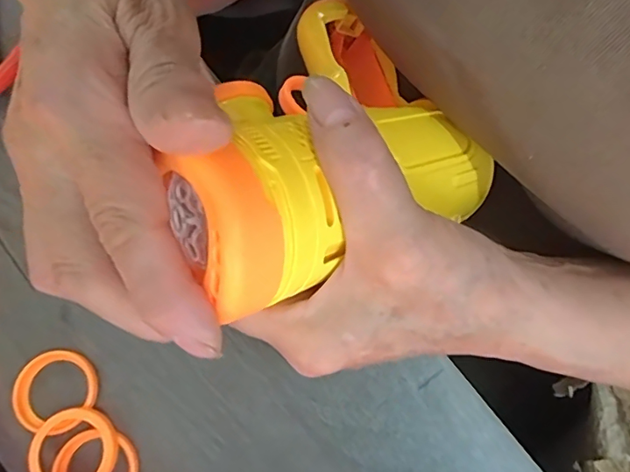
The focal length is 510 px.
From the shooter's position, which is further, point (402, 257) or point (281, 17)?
point (281, 17)

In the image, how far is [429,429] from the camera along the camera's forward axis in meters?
0.227

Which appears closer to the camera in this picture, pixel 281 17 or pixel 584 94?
pixel 584 94

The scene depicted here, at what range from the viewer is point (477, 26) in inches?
6.21

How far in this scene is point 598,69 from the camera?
141 mm

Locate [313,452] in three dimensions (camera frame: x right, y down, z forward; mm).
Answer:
(0, 95, 228)

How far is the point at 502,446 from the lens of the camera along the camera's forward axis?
22.5 cm

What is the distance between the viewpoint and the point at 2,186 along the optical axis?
264 mm

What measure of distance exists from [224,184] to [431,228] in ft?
0.197

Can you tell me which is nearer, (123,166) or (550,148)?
(123,166)

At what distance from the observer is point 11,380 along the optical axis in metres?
0.241

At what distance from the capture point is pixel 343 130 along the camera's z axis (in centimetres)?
14.4

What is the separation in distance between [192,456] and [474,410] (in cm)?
12.7

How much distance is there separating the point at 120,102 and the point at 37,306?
0.514 feet

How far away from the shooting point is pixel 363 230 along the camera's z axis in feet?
0.484

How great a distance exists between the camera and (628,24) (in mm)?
132

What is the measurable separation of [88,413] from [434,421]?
6.02 inches

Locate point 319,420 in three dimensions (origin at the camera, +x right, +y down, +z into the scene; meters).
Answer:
(0.003, 0.083, 0.231)

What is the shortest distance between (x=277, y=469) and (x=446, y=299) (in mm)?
124

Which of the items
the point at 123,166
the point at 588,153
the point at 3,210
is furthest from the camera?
the point at 3,210

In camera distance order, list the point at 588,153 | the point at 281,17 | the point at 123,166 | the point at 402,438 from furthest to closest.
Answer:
the point at 281,17 → the point at 402,438 → the point at 588,153 → the point at 123,166

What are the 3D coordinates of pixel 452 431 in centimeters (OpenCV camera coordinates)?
(6.2, 8.7, 22.7)

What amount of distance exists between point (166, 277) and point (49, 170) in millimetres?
44
